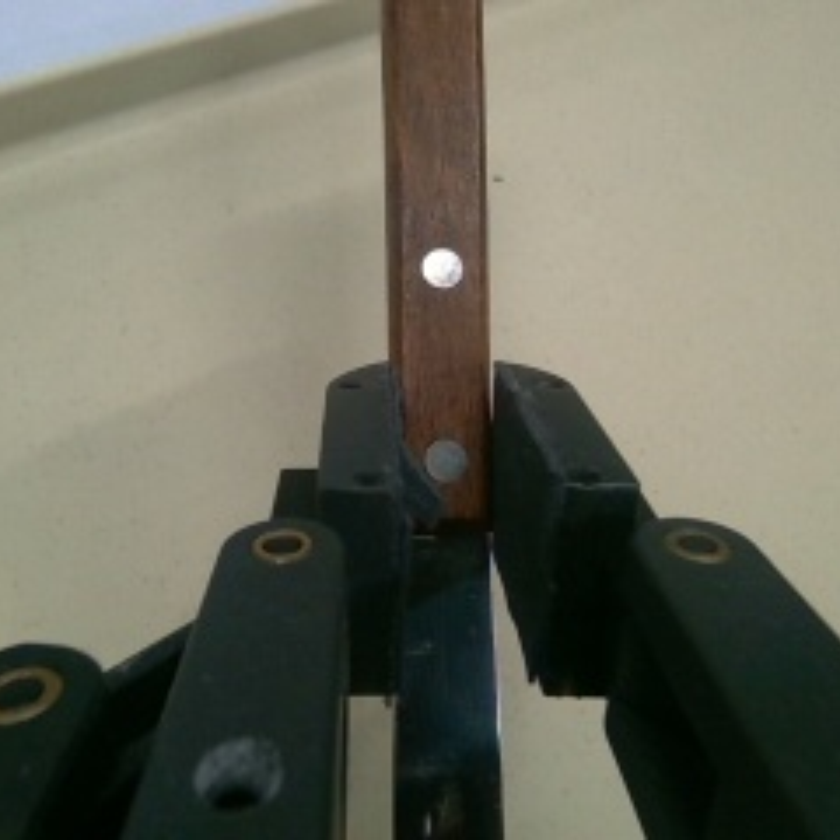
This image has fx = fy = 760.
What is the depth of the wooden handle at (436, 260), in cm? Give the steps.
Physical size: about 1.2 cm
Opposite edges: (391, 261), (485, 259)
Apparent size = sqrt((485 - 391)^2 + (261 - 259)^2) = 94 px
Depth = focal length * physical size / apparent size = 760 * 1.2 / 94 = 9.7 cm
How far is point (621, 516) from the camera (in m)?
0.07
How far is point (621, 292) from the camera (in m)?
0.17
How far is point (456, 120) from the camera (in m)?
0.10
